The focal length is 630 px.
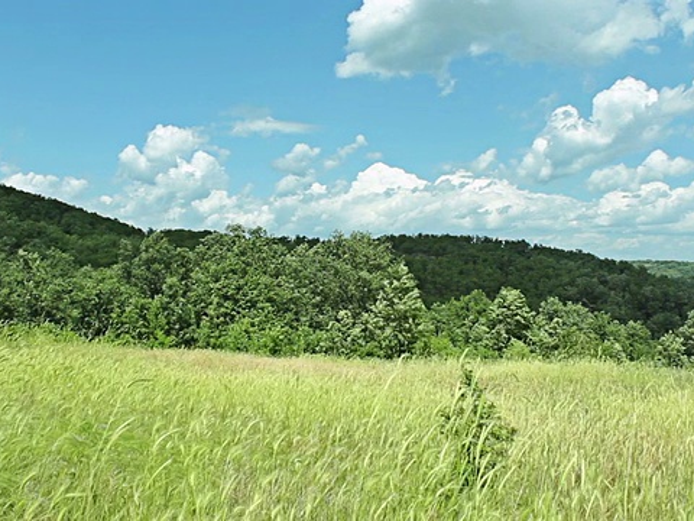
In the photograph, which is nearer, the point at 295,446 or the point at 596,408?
the point at 295,446

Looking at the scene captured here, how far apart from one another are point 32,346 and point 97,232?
61.4 m

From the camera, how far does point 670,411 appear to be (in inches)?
347

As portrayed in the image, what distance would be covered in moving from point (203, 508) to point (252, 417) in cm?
304

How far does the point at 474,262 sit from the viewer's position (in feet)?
265

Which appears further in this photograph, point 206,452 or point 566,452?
point 566,452

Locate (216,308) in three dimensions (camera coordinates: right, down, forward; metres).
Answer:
(-6.47, 2.40, 30.73)

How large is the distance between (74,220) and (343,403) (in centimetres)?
7272

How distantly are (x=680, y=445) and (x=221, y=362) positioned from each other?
1089cm

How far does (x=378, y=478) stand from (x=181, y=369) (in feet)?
26.4

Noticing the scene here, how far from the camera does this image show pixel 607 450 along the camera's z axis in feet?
20.1

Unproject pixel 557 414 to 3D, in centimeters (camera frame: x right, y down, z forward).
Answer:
(256, 188, 783)

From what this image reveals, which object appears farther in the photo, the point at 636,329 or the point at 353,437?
the point at 636,329

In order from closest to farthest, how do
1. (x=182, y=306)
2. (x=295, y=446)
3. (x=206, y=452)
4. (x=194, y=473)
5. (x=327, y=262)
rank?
(x=194, y=473) → (x=206, y=452) → (x=295, y=446) → (x=182, y=306) → (x=327, y=262)

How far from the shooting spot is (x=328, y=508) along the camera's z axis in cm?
359

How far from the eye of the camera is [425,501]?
3.65 meters

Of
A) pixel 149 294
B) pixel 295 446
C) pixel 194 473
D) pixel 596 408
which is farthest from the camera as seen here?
pixel 149 294

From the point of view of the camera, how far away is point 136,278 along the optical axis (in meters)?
36.5

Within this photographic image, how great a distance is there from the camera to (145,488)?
3692 mm

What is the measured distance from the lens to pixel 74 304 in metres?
31.2

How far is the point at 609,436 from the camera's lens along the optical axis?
6785mm

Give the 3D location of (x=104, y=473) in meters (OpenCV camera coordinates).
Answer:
(-1.51, 1.33, 3.84)

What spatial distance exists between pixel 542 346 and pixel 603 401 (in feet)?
83.7
